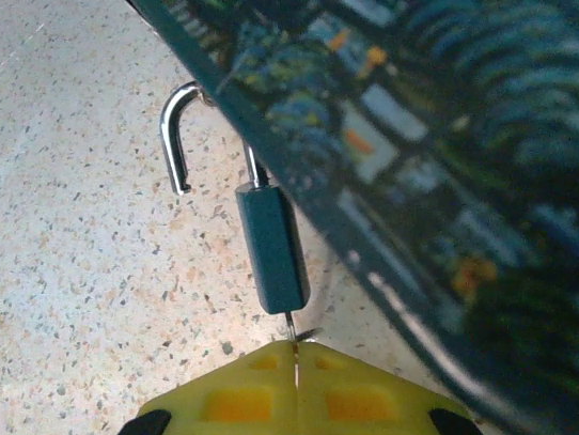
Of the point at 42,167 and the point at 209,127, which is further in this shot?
the point at 42,167

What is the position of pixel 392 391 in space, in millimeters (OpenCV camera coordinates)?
(17, 29, 70)

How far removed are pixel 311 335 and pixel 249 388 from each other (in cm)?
3.9

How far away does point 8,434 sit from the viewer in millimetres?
151

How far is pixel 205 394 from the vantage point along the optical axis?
70 millimetres

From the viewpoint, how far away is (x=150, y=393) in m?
0.127

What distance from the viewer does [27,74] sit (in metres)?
0.243

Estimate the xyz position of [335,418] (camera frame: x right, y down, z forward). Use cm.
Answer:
(0.8, 3.4, 7.2)

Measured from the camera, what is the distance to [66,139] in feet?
0.647

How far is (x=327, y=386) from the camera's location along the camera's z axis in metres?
0.071

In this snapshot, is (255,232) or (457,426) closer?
(457,426)

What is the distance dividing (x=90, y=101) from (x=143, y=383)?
0.137 meters

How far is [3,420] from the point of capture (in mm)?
155

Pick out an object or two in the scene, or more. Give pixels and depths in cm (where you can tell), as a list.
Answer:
- padlock (272, 248): 9.2 cm
- speckled table (56, 291): 16.5 cm
- starry-night tin (429, 109)
- key (292, 325): 10.5 cm

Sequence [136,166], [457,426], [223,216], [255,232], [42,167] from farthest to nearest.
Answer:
[42,167]
[136,166]
[223,216]
[255,232]
[457,426]

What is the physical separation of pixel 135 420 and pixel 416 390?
45 mm

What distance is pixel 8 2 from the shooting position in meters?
0.297
